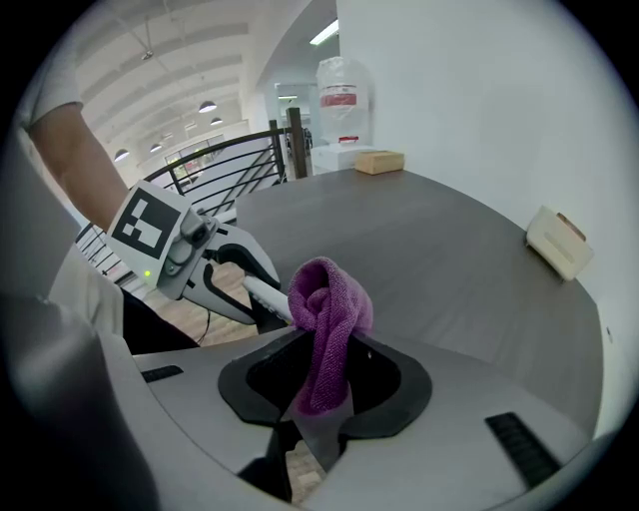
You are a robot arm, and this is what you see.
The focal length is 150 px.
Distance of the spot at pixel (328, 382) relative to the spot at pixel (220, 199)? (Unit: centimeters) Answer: 296.9
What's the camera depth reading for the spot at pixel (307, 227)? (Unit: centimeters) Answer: 33.5
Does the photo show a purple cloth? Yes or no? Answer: Yes
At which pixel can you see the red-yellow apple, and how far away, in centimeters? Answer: Not in frame
